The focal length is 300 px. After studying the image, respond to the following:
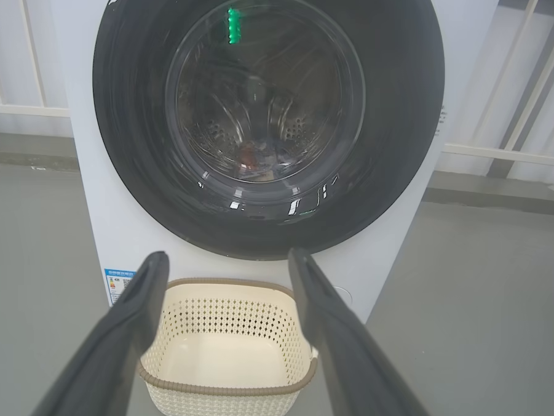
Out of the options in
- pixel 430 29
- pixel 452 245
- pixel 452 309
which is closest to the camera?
pixel 430 29

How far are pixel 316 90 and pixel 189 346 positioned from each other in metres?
0.518

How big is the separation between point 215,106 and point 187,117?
4.7cm

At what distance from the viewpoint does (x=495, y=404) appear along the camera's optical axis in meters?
0.584

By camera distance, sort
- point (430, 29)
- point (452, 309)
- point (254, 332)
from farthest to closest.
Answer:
point (452, 309) → point (254, 332) → point (430, 29)

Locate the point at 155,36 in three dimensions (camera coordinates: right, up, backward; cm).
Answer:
(-15.4, 22.0, -35.9)

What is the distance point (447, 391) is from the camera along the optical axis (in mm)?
592

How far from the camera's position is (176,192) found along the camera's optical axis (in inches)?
17.96

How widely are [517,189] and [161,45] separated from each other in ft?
5.292

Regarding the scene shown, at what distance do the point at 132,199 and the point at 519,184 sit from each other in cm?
167.6

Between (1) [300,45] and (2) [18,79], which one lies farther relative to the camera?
(2) [18,79]

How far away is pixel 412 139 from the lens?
1.401 feet

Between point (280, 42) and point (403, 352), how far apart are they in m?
0.634

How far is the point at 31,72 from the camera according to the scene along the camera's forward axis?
0.930m

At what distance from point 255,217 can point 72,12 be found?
380 mm

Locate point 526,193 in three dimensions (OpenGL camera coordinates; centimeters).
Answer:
(107.2, 6.3, -140.3)

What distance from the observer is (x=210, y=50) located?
0.403 m

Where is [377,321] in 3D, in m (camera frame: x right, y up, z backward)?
(0.225, -0.260, -0.717)

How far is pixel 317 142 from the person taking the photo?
1.588 feet

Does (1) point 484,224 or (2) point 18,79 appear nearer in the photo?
(2) point 18,79

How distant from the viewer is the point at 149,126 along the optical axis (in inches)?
16.37

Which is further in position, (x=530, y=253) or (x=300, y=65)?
(x=530, y=253)

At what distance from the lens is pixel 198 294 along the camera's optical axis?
1.851ft
